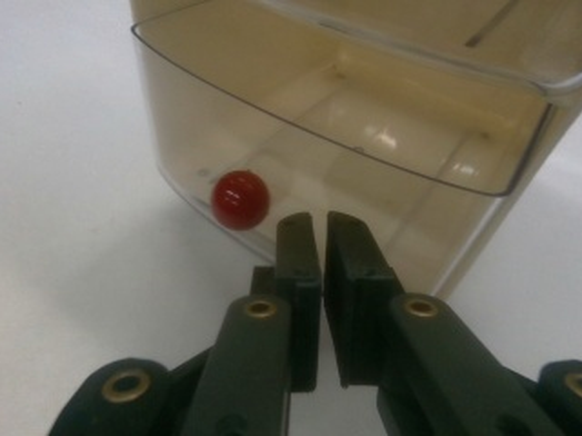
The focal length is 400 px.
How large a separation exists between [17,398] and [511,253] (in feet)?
0.679

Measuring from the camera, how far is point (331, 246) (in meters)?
0.093

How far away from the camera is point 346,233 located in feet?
0.306

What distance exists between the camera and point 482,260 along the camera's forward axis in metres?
0.183

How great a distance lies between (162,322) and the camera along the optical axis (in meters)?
0.145

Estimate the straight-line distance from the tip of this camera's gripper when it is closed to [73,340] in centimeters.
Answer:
9.4

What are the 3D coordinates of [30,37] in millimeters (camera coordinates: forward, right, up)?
(280, -189, 131)

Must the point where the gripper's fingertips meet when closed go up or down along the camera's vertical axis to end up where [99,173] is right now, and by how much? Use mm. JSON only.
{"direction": "up", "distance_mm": 29}

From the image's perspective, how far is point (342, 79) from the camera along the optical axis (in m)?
0.246

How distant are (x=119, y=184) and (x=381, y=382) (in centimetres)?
16.0

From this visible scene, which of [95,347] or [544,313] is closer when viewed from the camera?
[95,347]

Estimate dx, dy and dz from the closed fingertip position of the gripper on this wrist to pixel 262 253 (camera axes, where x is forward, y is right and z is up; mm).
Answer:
(52, -18, -8)

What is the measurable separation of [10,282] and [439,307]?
0.156 m

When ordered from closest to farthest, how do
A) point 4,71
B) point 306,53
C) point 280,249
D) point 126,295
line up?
point 280,249, point 126,295, point 306,53, point 4,71

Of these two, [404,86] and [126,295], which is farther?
[404,86]

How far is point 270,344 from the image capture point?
60 millimetres

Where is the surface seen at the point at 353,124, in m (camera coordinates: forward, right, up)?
(0.217, 0.034, 0.051)

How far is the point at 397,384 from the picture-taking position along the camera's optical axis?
6.9 centimetres

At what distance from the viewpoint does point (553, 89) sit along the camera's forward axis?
70 mm

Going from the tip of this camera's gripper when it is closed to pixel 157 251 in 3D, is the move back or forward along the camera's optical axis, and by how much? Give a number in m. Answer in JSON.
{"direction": "forward", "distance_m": 0.054}

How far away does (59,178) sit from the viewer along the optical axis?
189mm

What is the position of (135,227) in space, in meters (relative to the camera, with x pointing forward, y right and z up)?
(0.174, -0.069, -0.004)

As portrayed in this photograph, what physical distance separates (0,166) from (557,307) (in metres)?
0.265

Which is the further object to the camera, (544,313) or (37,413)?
(544,313)

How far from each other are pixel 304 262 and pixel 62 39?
0.300 m

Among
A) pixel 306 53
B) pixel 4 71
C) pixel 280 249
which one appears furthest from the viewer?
pixel 4 71

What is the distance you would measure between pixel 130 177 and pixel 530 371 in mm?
191
